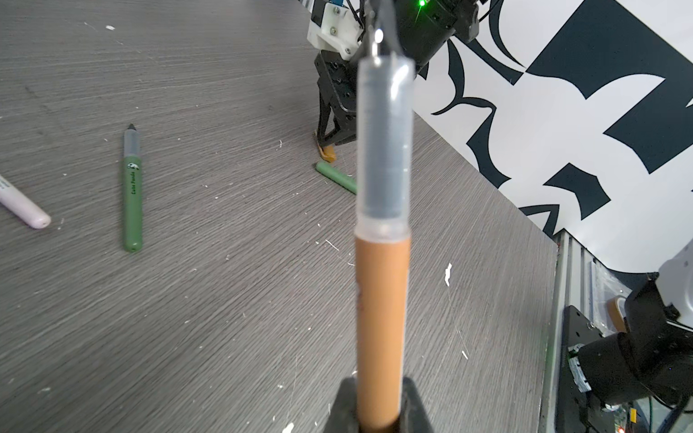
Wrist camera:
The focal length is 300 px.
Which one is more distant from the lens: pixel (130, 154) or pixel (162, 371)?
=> pixel (130, 154)
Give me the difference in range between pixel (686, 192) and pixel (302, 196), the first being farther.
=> 4.7 inches
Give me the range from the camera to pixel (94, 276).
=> 8.3 inches
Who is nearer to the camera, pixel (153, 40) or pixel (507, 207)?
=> pixel (153, 40)
